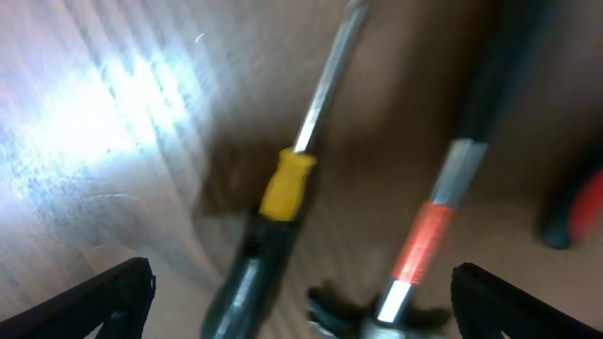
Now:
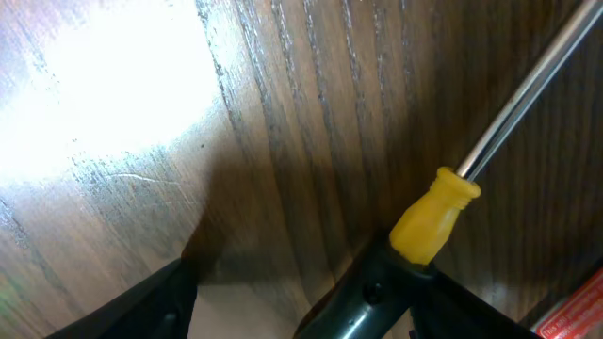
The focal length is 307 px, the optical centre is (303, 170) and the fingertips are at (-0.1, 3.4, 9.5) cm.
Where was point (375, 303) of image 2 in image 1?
[254, 256]
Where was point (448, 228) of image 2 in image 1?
[296, 193]
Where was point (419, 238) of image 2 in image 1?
[277, 203]
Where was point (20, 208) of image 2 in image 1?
out of view
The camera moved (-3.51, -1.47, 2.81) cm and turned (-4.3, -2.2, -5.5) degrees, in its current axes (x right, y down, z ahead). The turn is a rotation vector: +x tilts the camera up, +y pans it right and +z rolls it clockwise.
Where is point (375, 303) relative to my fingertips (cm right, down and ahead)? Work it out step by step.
Match in image 1: (254, 256)
Lens distortion: small
Without the rotation = (254, 256) rotated by (4.3, 2.2, 5.5) degrees = (260, 227)
Parallax in x = 260 - 375 = -115 px
Pixels from centre = 260 - 303 = -43 px
Depth = (focal length * move right - pixels from centre * move ahead) / parallax = (307 * (-3.51) - (-43) * 2.81) / (-115) = (-1077.57 - (-120.83)) / (-115) = -956.74 / (-115) = 8.3 cm
Right of the camera = (x - centre x) * depth / focal length = (375 - 303) * 8.3 / 307 = 1.9 cm
Down from the camera = (y - centre y) * depth / focal length = (303 - 170) * 8.3 / 307 = 3.6 cm
Offset = (right, down, depth) - fingertips = (1.9, 3.6, 8.3) - (-0.1, 3.4, 9.5) = (2.0, 0.2, -1.2) cm
Is that point where the fingertips would close? maybe
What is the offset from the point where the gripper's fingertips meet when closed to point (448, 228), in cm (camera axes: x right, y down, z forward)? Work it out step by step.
Match in image 1: (296, 193)
Lens distortion: small
Without the rotation = (296, 193) rotated by (4.3, 2.2, 5.5) degrees = (307, 170)
Parallax in x = 307 - 448 = -141 px
Pixels from centre = 307 - 303 = 4 px
Depth = (focal length * move right - pixels from centre * move ahead) / parallax = (307 * (-3.51) - 4 * 2.81) / (-141) = (-1077.57 - 11.24) / (-141) = -1088.81 / (-141) = 7.7 cm
Right of the camera = (x - centre x) * depth / focal length = (448 - 303) * 7.7 / 307 = 3.6 cm
Down from the camera = (y - centre y) * depth / focal length = (228 - 170) * 7.7 / 307 = 1.5 cm
Offset = (right, down, depth) - fingertips = (3.6, 1.5, 7.7) - (-0.1, 3.4, 9.5) = (3.7, -1.9, -1.8) cm
Is that point where the fingertips would close? no
